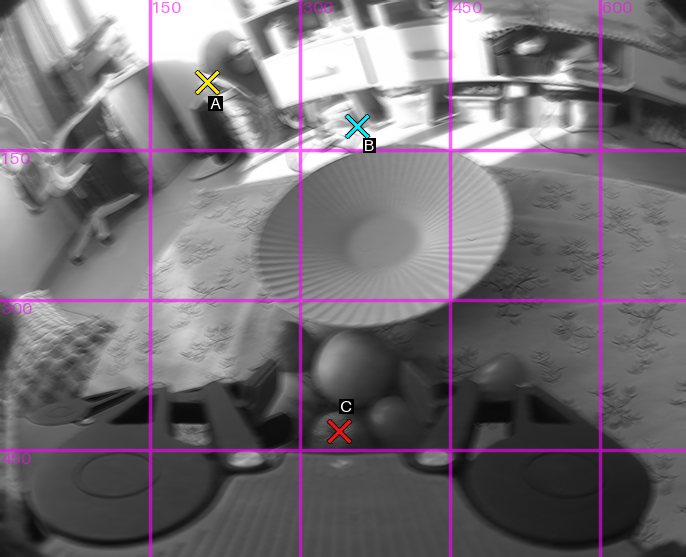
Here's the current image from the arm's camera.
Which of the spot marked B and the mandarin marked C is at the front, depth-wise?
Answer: The mandarin marked C
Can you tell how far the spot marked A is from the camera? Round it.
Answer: 112 centimetres
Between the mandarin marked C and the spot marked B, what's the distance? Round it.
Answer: 121 centimetres
